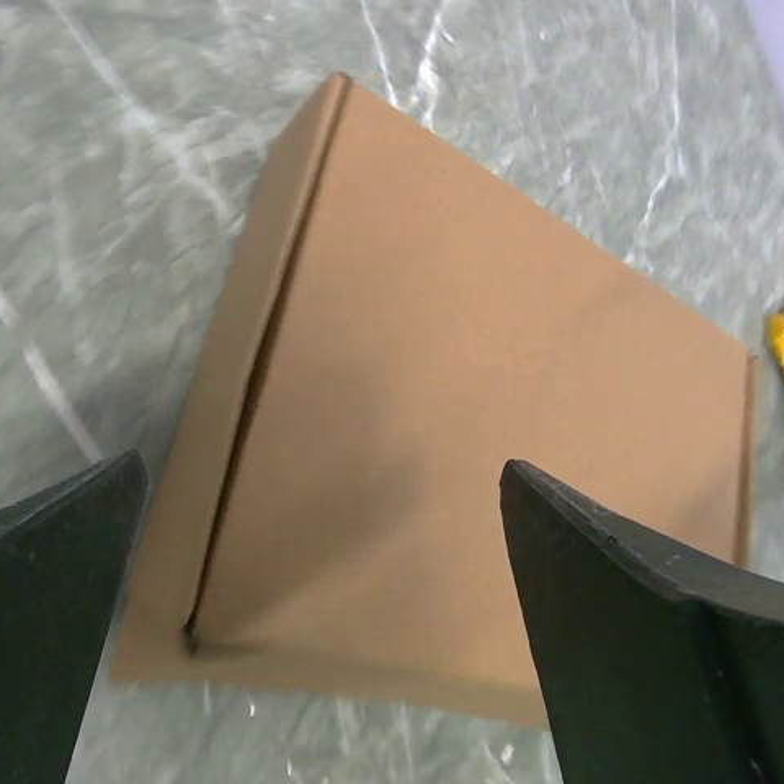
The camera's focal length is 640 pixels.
### Along the gripper's forward direction, how far do the fingertips have left to the box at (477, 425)? Use centimeters.
5.5

### How much left-right adjustment before the fingers are lined up with the box? Use centimeters. Count left as positive.
-5.2

